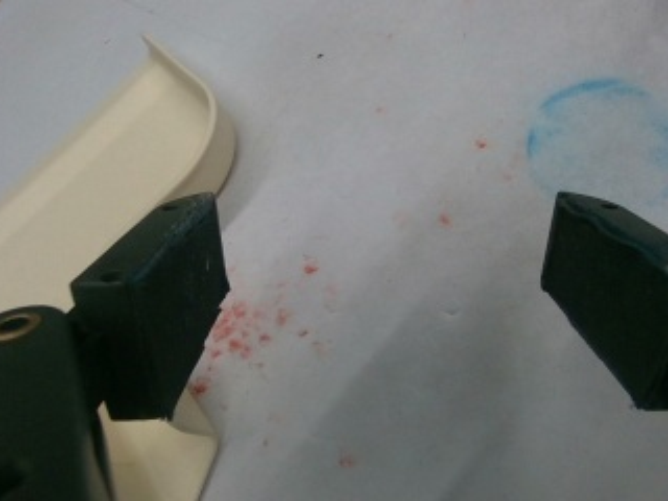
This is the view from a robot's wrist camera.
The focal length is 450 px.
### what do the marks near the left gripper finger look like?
they're a scatter of small reddish specks and smudges.

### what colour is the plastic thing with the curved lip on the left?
cream

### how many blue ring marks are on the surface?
just one

### Which of the point at (472, 403) and the cream plastic dustpan at pixel (76, 199) is the camera farther from?
the cream plastic dustpan at pixel (76, 199)

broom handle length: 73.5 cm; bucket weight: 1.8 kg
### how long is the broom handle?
73.5 cm

